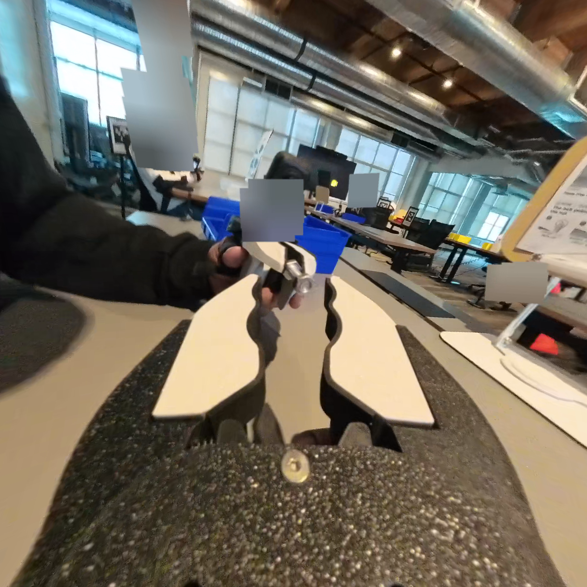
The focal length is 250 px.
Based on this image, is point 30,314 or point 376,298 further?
point 376,298

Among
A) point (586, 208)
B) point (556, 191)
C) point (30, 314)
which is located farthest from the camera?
point (556, 191)

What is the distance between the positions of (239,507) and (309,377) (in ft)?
0.710

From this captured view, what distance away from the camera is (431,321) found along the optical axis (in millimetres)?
475

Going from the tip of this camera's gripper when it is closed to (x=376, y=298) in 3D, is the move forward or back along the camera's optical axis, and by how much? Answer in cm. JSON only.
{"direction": "forward", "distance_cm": 37.7}

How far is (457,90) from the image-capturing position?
4.355 meters

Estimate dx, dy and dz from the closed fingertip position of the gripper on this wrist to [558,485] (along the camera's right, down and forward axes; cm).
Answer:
(22.1, 17.0, 6.2)

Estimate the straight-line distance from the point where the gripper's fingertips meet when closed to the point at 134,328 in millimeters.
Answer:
206

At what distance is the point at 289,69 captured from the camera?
445.7 centimetres

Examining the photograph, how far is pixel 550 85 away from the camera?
2816mm

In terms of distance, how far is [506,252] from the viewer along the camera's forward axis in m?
0.438

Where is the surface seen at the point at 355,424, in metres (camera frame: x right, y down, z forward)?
(0.015, 0.031, 0.059)

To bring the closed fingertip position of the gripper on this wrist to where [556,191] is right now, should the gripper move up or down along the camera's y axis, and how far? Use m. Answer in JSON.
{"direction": "up", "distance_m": 0.154}

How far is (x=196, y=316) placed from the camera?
0.092 m

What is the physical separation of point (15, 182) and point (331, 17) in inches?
211.33

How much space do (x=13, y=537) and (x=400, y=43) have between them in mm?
5360

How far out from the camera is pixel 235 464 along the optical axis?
0.159 ft

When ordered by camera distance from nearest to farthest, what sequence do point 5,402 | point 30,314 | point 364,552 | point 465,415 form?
point 364,552
point 465,415
point 5,402
point 30,314

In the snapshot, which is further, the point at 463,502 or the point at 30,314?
the point at 30,314

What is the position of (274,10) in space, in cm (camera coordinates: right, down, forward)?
(-27.6, -416.4, 362.1)

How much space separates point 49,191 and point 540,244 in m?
0.677

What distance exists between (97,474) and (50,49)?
15.522ft

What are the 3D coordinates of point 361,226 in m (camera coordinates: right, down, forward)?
(0.848, -0.833, 3.072)

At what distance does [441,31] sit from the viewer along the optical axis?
2.358 m

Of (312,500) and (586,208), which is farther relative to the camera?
(586,208)

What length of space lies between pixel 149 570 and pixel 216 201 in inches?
25.44

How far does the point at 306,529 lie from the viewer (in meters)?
0.041
